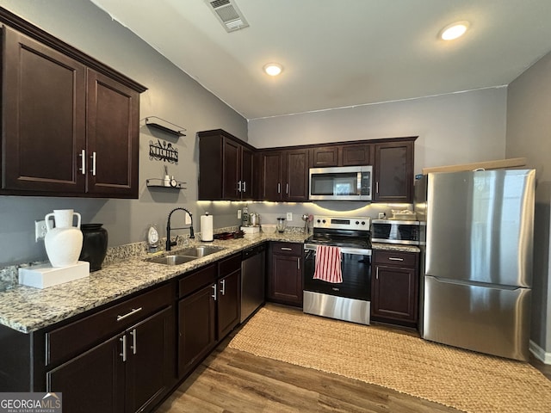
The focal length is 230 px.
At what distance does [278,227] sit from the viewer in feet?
12.4

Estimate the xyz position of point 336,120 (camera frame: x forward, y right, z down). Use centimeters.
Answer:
(361, 96, -136)

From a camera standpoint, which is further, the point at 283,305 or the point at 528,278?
the point at 283,305

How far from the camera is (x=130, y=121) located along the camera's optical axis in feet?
5.51

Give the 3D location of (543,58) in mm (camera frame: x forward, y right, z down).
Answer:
(2268, 2655, -1462)

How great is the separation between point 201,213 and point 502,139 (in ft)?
12.9

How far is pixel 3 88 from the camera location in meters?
1.07

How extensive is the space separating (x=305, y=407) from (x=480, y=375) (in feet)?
5.14

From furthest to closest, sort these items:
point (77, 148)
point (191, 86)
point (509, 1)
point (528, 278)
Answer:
point (191, 86) → point (528, 278) → point (509, 1) → point (77, 148)

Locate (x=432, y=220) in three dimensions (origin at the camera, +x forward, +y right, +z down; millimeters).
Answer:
(2350, 1612, 146)

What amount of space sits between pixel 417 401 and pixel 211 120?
3528 mm

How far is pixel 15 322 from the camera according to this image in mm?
926

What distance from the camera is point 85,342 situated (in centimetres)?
112

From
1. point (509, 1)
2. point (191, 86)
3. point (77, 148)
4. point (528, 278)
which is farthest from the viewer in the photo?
point (191, 86)

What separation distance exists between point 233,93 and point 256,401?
3343mm

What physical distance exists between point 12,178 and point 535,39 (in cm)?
396

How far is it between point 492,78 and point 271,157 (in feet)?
9.41

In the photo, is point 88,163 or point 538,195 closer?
point 88,163

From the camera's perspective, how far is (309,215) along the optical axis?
12.0ft

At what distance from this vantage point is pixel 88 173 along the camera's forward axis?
142 centimetres

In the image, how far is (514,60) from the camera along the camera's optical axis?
2357mm

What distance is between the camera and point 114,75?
1.54 m

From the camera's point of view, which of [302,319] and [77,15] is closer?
[77,15]
